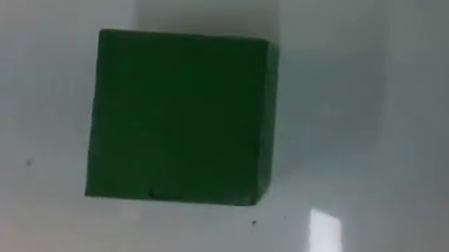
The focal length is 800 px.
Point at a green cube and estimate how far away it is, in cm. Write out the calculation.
Position in the image: (184, 106)
Edge pixels: (177, 199), (188, 35)
Span in pixels = sqrt((188 - 177)^2 + (199 - 35)^2) = 164 px
True span ≈ 4.8 cm
Depth = focal length * true span / span in pixels = 800 * 4.8 / 164 = 23.4 cm
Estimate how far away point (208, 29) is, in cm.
28.6
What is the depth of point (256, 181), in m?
0.23
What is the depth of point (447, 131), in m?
0.28
